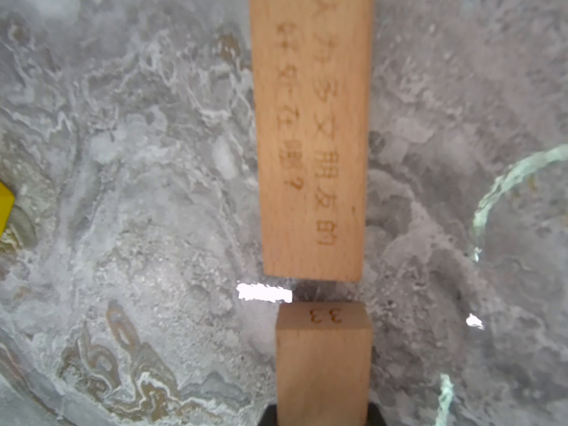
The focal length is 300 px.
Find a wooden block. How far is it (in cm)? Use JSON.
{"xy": [310, 27], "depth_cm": 5.9}
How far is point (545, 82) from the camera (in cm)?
6.6
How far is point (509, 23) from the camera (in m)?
0.06
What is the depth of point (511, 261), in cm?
7.7
